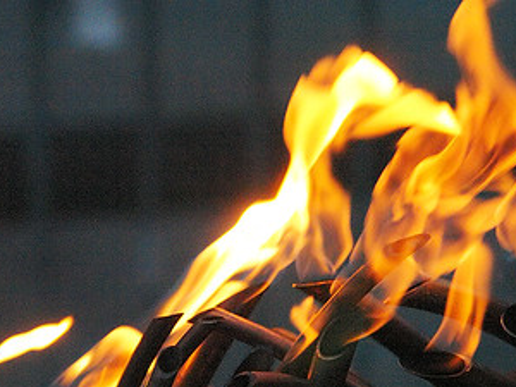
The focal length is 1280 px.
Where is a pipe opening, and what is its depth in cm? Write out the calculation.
Position in the image: (436, 365)
Edge pixels: (401, 363), (470, 365)
Apparent span = sqrt((470 - 401)^2 + (365 - 363)^2) = 69 px
Real span: about 3.3 cm
Depth = focal length * real span / apparent span = 1280 * 3.3 / 69 = 61.2 cm
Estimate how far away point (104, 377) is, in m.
0.734
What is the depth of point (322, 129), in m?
0.912
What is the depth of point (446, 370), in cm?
61.0
